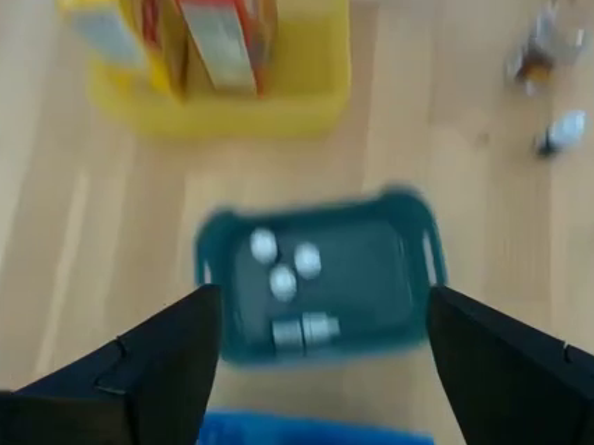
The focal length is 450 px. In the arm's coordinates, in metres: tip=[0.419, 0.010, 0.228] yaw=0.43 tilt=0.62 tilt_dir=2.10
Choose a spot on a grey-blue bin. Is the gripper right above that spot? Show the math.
Grey-blue bin: at (311, 295)
Spot straight below the gripper: (319, 333)
Offset right in the picture: about -0.005 m
Offset up in the picture: about 0.029 m
Picture right, in the arm's axes = (cos(yaw), sin(yaw)) = (cos(0.43), sin(0.43)) = (0.909, 0.417)
Picture up, in the arm's axes = (-sin(yaw), cos(yaw)) = (-0.417, 0.909)
Move = offset right * picture right + offset up * picture up = -0.005 * (0.909, 0.417) + 0.029 * (-0.417, 0.909) = (-0.017, 0.024) m
New position = tip + move = (0.419, 0.010) + (-0.017, 0.024) = (0.402, 0.034) m
Length of the move = sqrt((-0.017)^2 + 0.024^2) = 0.029 m
Lined up (within 0.02 m)? 0.029 >= 0.02, so no
